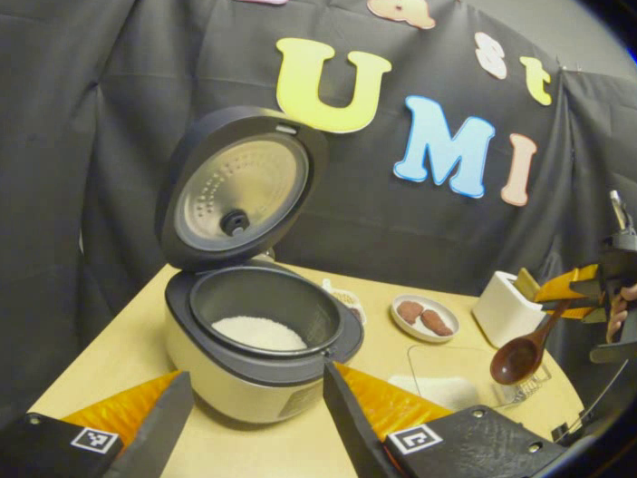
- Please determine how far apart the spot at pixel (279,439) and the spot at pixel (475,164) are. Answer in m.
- About 1.065 meters.
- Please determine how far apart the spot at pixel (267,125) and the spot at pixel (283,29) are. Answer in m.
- About 0.707 meters.
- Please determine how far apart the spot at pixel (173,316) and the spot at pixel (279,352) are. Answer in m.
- About 0.146 meters.
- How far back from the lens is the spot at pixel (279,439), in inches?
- Around 12.3 inches.
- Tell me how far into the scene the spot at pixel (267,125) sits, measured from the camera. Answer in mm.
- The camera is 299 millimeters from the spot at pixel (267,125).
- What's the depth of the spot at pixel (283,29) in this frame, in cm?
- The spot at pixel (283,29) sits about 67.9 centimeters away.
